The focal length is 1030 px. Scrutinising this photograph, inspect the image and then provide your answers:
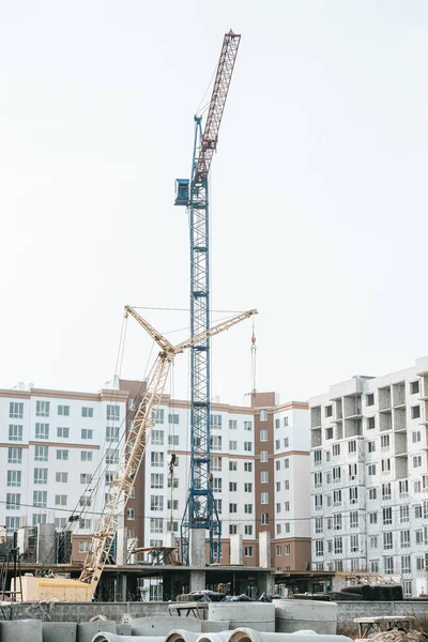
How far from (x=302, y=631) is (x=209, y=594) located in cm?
3636

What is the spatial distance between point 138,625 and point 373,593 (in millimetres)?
48533

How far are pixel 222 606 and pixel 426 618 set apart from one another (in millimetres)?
21334

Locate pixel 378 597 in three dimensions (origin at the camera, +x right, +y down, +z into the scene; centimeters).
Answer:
(1184, 1994, 7444)

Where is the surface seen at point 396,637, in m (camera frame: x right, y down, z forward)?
(4.98, 8.63, 28.17)

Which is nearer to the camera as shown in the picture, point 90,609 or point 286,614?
point 286,614

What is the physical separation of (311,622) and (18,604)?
55.2 ft

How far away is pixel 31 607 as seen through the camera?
151 ft

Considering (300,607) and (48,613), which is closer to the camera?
(300,607)

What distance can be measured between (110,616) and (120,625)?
19.7m

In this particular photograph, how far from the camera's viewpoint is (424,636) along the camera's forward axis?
30.3 m

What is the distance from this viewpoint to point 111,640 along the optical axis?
23.3m

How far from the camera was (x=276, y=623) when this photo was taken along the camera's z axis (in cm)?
3244

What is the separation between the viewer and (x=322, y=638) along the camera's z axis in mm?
21344

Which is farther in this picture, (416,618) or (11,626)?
(416,618)

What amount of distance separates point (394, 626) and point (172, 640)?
1850 cm

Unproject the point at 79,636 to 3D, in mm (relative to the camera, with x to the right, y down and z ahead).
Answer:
(-3845, 9023, 29562)

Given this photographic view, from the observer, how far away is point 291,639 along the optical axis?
20797 millimetres

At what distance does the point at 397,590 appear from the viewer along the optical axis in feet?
244

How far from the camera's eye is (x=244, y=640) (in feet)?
64.7

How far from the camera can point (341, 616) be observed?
51500 mm
